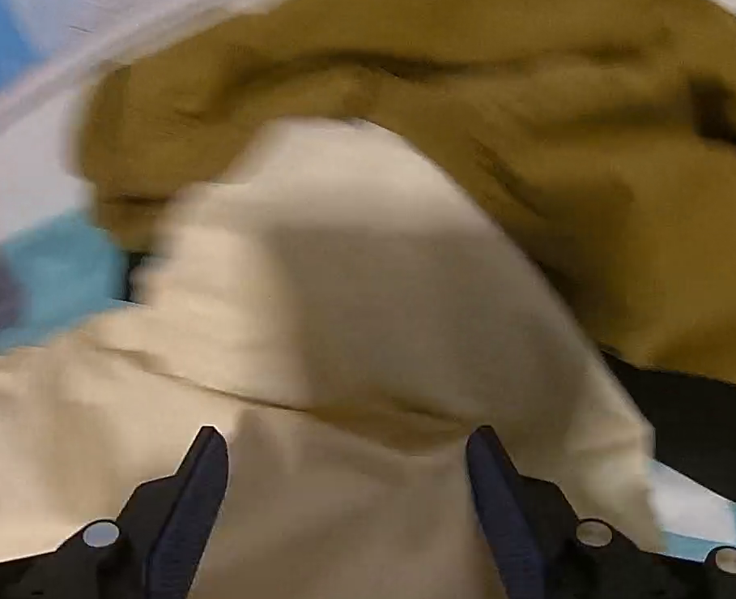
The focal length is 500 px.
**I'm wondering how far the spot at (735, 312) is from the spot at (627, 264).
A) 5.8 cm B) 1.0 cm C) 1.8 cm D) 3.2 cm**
D) 3.2 cm

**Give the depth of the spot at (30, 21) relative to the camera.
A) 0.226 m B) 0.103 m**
A) 0.226 m

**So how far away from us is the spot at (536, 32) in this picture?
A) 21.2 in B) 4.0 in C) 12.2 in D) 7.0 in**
D) 7.0 in

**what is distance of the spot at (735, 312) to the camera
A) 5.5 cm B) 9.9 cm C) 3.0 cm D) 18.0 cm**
B) 9.9 cm

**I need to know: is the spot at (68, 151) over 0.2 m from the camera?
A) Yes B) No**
A) Yes

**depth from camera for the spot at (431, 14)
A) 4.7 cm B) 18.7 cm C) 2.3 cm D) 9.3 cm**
B) 18.7 cm

